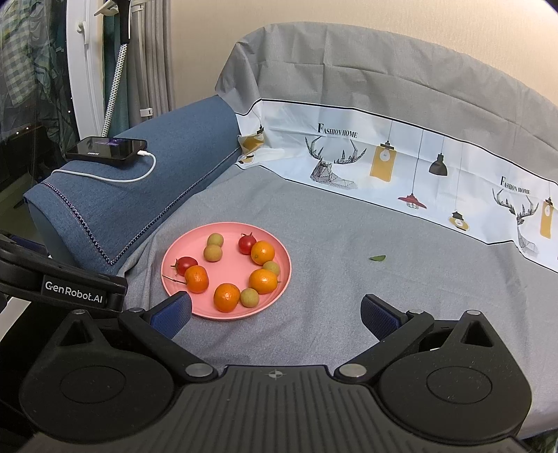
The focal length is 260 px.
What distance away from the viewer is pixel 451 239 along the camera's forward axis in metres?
0.50

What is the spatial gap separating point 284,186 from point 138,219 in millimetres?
343

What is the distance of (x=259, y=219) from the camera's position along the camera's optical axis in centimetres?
51.7

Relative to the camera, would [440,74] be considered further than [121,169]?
Yes

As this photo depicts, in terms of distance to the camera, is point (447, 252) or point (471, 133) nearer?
point (447, 252)

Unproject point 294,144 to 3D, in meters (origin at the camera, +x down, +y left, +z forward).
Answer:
(-0.268, -0.051, 0.753)

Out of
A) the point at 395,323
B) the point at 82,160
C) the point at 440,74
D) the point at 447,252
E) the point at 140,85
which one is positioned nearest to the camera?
the point at 395,323

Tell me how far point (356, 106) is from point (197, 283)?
2.022 ft

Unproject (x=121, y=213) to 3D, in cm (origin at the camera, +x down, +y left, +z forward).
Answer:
(-3.2, 24.0, 35.0)

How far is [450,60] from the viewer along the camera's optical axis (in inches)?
19.68

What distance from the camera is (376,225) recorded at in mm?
523

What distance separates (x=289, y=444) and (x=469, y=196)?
2.600 feet

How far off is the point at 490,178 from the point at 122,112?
1238 millimetres

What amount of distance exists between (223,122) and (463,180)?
68.3cm

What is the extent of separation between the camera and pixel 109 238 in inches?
13.05

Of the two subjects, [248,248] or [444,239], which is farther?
[444,239]

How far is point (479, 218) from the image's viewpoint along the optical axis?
1.810 feet

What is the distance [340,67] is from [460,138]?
1.319 feet

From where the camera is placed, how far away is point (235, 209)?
1.742 ft

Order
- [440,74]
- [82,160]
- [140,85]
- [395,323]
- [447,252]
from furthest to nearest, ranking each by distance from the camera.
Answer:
[140,85]
[440,74]
[447,252]
[82,160]
[395,323]

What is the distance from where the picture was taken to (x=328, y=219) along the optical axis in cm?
53.4

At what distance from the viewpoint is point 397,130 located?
2.079 ft

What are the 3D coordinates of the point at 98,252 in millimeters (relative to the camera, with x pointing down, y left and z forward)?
(26, 254, 309)
